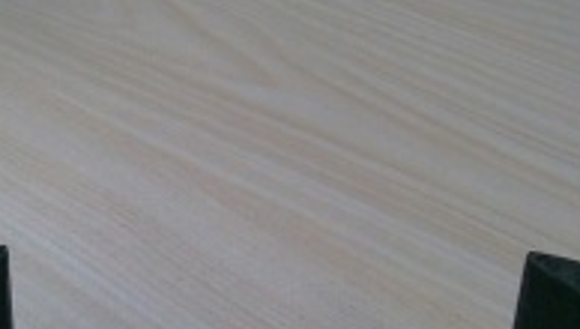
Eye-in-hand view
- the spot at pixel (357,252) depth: 17.7 cm
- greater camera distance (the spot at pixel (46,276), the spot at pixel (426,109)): The spot at pixel (426,109)
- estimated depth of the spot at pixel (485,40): 27.2 cm
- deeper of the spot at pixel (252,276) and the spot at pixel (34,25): The spot at pixel (34,25)
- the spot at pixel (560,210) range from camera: 20.5 cm
